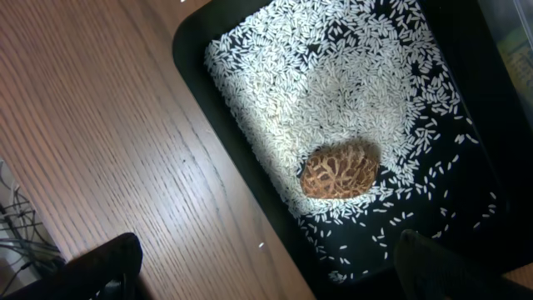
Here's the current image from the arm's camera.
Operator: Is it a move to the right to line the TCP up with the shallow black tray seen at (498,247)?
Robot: yes
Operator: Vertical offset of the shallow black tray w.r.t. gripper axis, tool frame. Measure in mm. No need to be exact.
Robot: 98 millimeters down
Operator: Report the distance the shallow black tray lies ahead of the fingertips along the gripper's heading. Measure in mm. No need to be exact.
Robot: 95 millimeters
